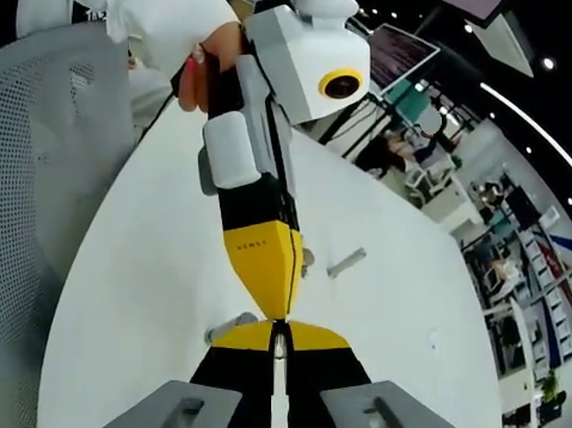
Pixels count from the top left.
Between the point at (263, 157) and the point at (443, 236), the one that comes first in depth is the point at (263, 157).
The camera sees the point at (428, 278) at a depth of 0.553 m.
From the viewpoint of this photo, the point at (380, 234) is 0.522 m away.
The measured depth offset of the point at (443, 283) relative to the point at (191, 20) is 0.486 m.
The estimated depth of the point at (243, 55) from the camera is 0.106 m.
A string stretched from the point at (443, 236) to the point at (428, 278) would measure 0.413 m.
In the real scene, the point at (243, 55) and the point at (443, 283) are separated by 0.741 m, point to point.
